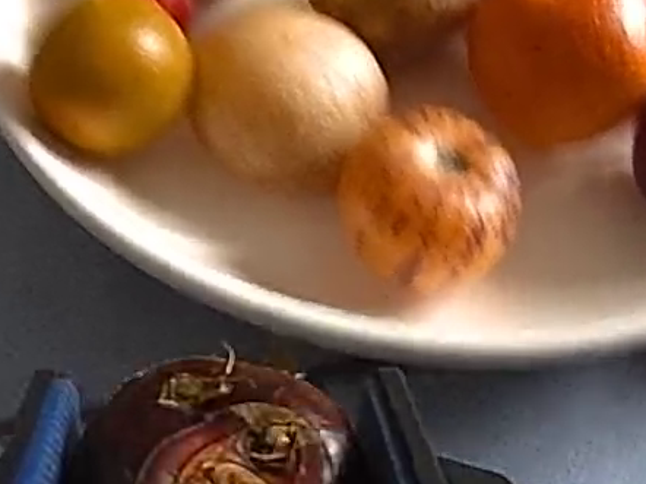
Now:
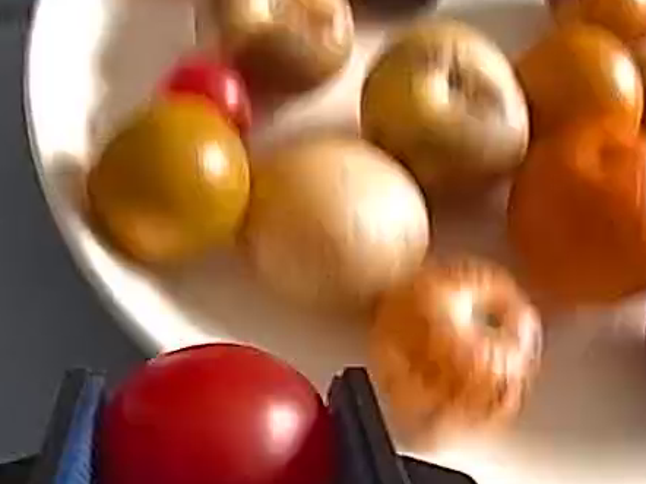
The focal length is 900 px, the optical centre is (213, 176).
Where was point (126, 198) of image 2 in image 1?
[68, 95]
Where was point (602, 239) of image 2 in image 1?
[570, 72]
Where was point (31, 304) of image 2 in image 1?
out of view
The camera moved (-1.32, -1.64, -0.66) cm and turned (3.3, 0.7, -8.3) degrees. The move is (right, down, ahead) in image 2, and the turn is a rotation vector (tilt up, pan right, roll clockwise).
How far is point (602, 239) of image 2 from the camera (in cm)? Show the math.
In image 1: (570, 72)
Lens distortion: too large to triangulate
Depth by eye ≈ 19.7 cm
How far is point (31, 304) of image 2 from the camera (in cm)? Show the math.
In image 1: out of view, so can't triangulate
Depth by eye ≈ 22.9 cm
